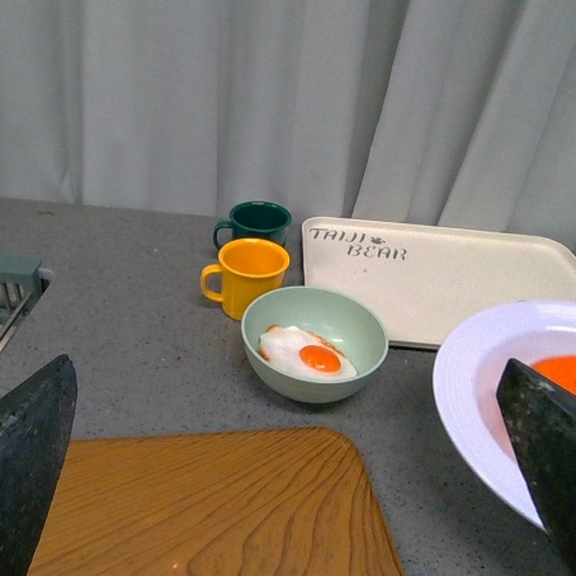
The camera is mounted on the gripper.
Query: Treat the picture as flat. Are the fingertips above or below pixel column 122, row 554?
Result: Above
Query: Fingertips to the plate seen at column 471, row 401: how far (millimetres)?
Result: 307 millimetres
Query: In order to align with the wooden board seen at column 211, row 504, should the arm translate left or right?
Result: Left
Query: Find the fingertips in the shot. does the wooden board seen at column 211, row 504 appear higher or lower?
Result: Lower
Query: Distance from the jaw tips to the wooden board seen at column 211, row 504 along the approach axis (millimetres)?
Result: 156 millimetres
